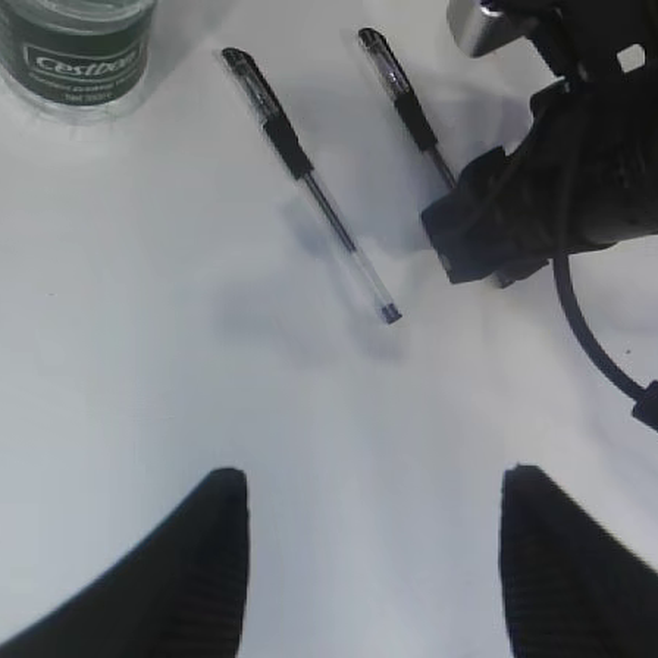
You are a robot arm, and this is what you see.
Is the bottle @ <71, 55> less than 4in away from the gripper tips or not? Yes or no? no
